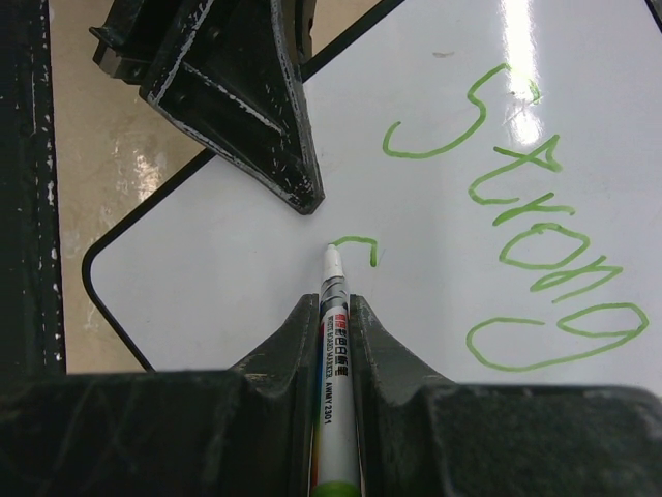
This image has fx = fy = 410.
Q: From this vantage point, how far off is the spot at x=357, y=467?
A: It's roughly 83mm from the lens.
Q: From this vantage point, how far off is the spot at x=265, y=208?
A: It's roughly 193mm from the lens.
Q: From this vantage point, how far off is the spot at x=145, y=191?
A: It's roughly 307mm from the lens.
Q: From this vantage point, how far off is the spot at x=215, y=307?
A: It's roughly 209mm from the lens.
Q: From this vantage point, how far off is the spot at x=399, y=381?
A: It's roughly 75mm from the lens.
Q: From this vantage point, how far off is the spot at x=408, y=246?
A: It's roughly 175mm from the lens.
